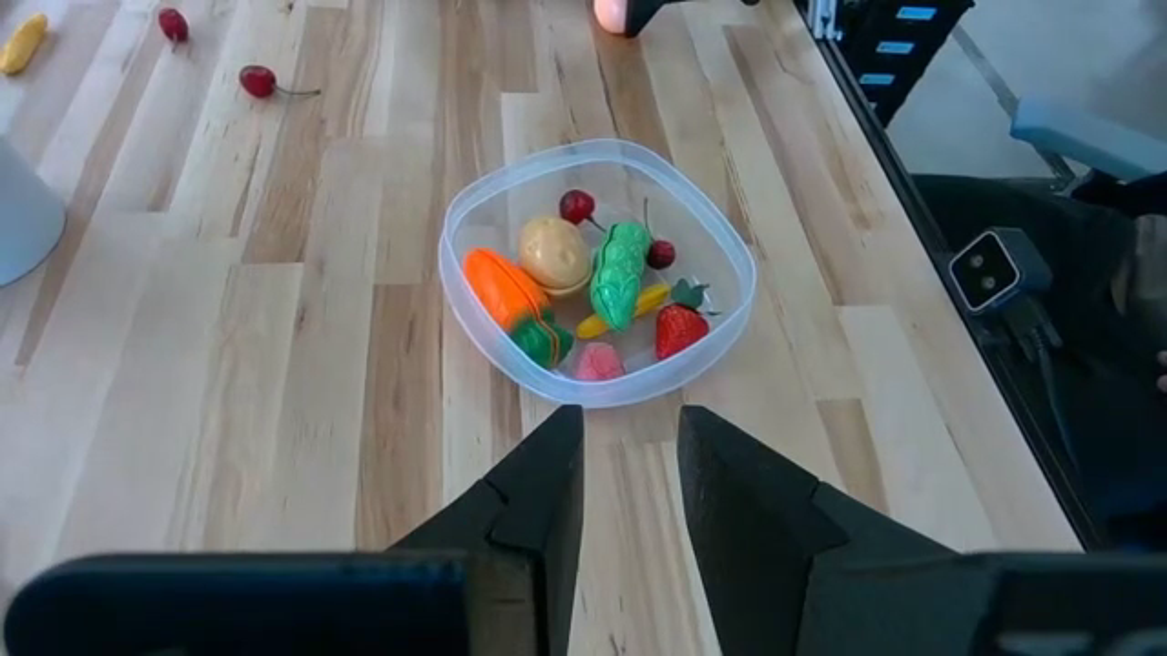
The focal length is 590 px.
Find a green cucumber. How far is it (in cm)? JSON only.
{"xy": [620, 274], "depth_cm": 34.8}
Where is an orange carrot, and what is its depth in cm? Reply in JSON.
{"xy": [496, 283], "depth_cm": 33.7}
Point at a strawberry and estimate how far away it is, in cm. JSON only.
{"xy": [679, 328], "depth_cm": 35.1}
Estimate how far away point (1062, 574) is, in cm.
3.6
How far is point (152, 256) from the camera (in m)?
0.368
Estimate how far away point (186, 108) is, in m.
0.440
